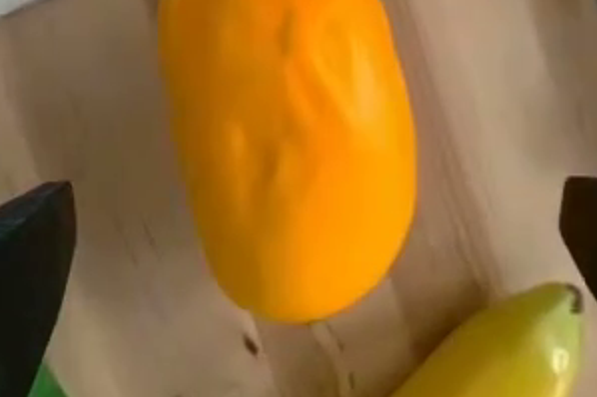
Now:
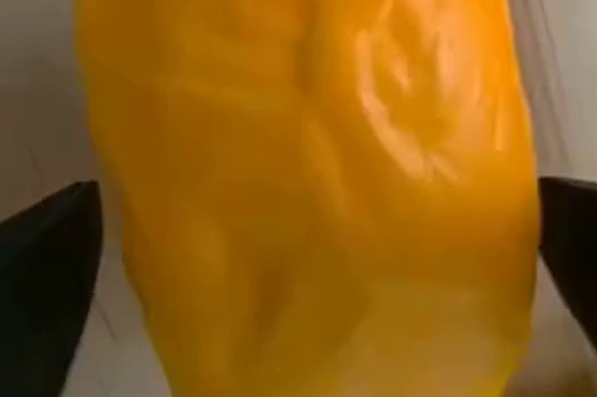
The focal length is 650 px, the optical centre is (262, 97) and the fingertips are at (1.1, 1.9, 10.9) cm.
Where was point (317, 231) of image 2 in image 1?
[291, 129]
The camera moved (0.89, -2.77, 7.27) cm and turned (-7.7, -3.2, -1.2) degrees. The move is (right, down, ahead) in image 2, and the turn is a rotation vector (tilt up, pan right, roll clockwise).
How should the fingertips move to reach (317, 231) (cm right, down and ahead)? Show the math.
Match in image 1: (291, 129)
Lens distortion: small
Corrected for the turn = (291, 129) rotated by (7.7, 3.2, 1.2) degrees = (328, 42)
Disparity in y = 42 - 231 = -189 px
Pixels from centre = 42 - 97 = -55 px
Depth = (focal length * move down - pixels from centre * move ahead) / disparity = (650 * (-2.77) - (-55) * 7.27) / (-189) = (-1800.5 - (-399.85)) / (-189) = -1400.65 / (-189) = 7.4 cm
Right of the camera = (x - centre x) * depth / focal length = (317 - 262) * 7.4 / 650 = 0.6 cm
Down from the camera = (y - centre y) * depth / focal length = (231 - 97) * 7.4 / 650 = 1.5 cm
Offset = (right, down, depth) - fingertips = (0.6, 1.5, 7.4) - (1.1, 1.9, 10.9) = (-0.5, -0.4, -3.5) cm
Would closing now pinch that exact spot? maybe
